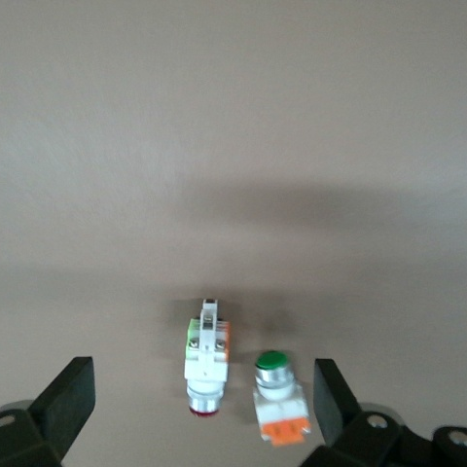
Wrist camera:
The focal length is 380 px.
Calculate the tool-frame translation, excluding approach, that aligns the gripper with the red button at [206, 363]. 0.005m to the left; 0.038m down
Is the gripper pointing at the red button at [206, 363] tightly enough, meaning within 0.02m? no
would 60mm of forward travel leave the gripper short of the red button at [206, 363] yes
